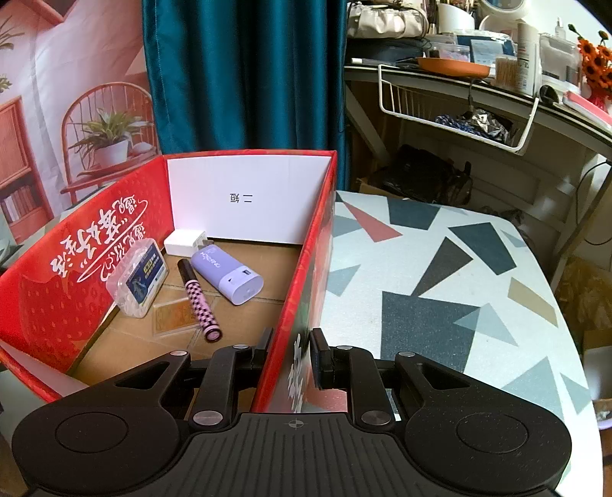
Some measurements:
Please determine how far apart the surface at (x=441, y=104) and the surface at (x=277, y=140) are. 39.0 cm
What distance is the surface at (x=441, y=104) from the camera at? 51.3 cm
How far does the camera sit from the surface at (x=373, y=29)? 48.4 cm
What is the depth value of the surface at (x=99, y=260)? 22.0 cm
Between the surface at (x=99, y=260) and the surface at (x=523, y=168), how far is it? 117.0 cm
